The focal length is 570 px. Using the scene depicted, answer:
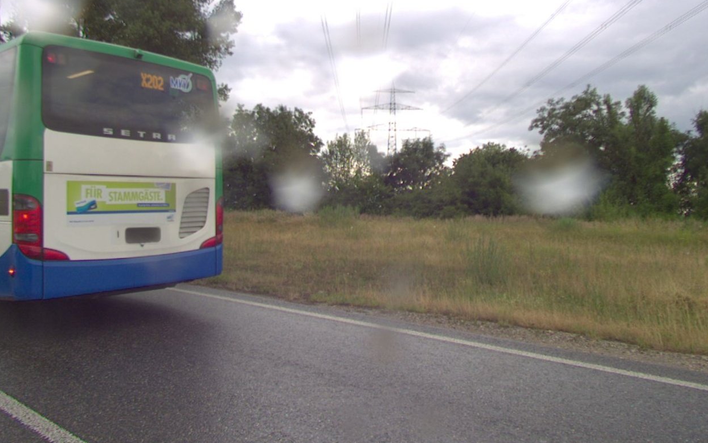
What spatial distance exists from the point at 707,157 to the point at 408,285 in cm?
3658

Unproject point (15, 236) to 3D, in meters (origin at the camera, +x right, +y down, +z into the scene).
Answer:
(-3.24, 0.14, 5.42)

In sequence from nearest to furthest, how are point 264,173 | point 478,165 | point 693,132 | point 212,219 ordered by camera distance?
point 212,219 → point 264,173 → point 478,165 → point 693,132

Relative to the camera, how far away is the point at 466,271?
46.7 ft

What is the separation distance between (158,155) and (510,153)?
5061 centimetres

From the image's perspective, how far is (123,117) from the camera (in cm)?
481

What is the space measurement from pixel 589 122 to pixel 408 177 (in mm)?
16628

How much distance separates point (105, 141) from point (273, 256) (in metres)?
2.28

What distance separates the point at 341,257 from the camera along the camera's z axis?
17292 mm

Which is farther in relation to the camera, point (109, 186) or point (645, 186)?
point (645, 186)

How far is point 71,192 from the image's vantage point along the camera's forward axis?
15.5 feet

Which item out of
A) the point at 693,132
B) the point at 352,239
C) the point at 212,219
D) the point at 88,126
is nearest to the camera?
the point at 88,126

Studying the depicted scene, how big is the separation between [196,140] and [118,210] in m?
1.04

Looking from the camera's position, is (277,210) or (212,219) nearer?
(212,219)

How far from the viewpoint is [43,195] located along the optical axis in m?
5.08

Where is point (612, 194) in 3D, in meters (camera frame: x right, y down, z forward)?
(15.97, -1.65, 35.41)

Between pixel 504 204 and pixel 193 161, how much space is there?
3350cm

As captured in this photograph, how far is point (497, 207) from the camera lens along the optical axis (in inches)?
1439

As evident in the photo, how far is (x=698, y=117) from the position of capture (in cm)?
4085

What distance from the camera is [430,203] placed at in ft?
135

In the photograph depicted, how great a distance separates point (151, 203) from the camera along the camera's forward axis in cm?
512

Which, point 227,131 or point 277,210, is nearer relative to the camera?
point 227,131

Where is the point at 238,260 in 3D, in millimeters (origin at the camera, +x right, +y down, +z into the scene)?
(-1209, 396, 5984)
